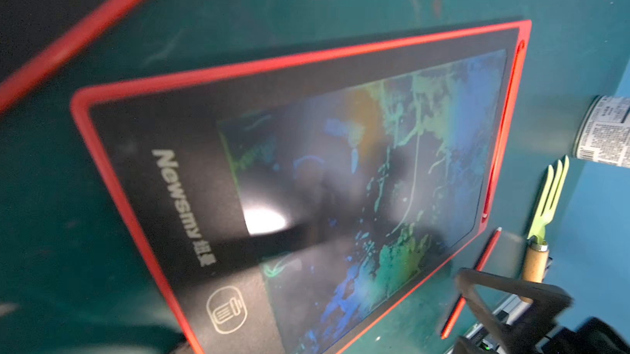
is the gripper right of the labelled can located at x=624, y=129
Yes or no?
No.
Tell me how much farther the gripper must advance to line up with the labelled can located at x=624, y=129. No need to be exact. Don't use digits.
Twenty-one centimetres.
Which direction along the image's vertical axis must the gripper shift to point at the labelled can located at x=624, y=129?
Up.
